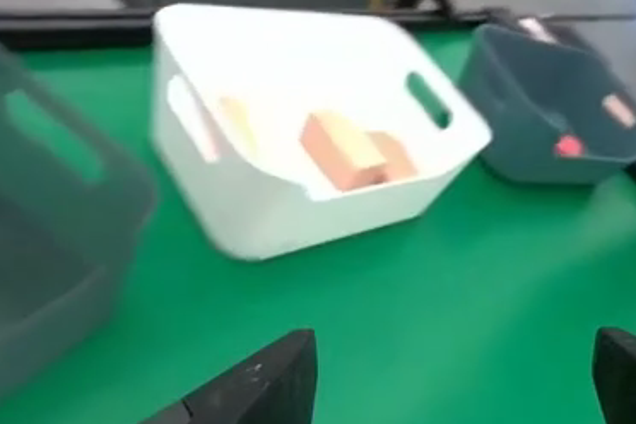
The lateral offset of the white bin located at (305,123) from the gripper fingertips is 3.1 in to the left.
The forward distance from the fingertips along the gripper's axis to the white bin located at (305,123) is 12.1 in.
